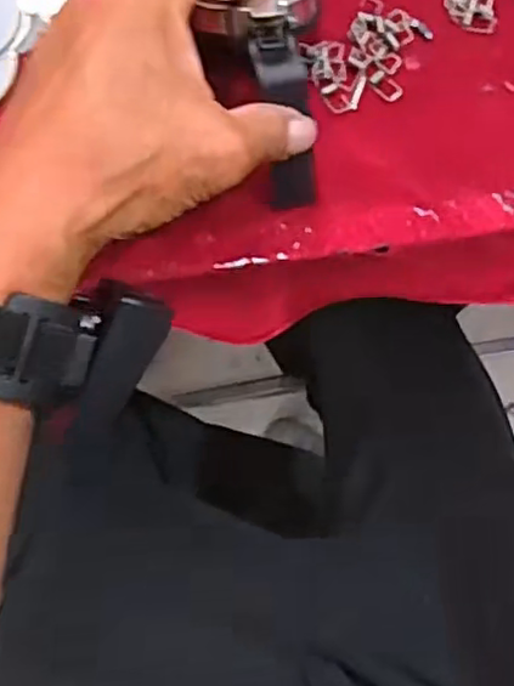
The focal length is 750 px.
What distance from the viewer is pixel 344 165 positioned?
0.359 m

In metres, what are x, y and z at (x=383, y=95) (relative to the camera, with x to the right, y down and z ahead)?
(0.064, -0.126, 0.368)

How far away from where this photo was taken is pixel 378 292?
1.395ft

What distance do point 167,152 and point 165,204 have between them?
2.0cm

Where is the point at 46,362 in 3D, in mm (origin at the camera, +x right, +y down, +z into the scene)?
(-71, 5, 268)

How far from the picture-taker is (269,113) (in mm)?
307

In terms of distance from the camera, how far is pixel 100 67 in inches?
10.49

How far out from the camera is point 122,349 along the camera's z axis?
309mm

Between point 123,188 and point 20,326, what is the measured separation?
0.058 metres

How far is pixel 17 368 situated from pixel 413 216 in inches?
7.67

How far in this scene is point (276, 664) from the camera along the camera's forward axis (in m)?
0.441

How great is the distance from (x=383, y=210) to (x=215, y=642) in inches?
10.21

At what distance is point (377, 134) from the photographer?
0.364 meters

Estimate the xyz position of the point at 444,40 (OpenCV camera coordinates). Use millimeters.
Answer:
(98, -158, 373)

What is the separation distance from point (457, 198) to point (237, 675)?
287 mm

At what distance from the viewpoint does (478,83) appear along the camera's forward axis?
0.372 metres

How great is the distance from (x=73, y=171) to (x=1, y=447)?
0.096 m

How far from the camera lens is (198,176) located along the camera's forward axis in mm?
276
